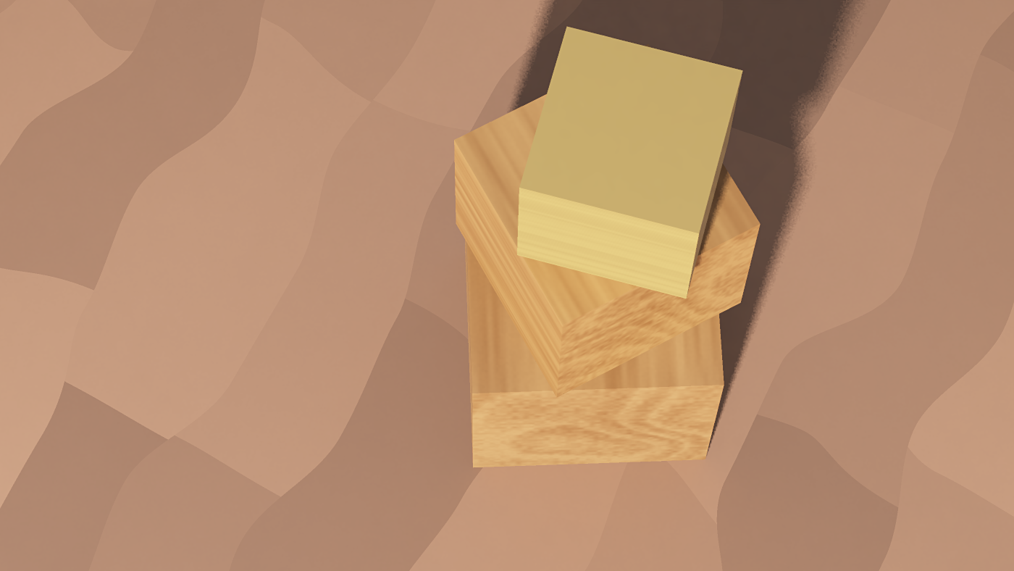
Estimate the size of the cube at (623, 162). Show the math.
Actual size ≈ 4.0 cm
Edge pixels: (595, 275), (653, 48)
Size in the image = √((653 − 595)² + (275 − 48)²) = 234 px
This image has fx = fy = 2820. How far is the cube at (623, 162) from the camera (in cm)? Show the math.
Distance = focal length × actual size / size in the image = 2820 × 4.0 / 234 = 48.2 cm
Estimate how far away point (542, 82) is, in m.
0.567
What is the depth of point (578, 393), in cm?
49.9
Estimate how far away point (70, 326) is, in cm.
54.7
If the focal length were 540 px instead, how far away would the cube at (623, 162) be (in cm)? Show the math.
Distance = focal length × actual size / size in the image = 540 × 4.0 / 234 = 9.2 cm
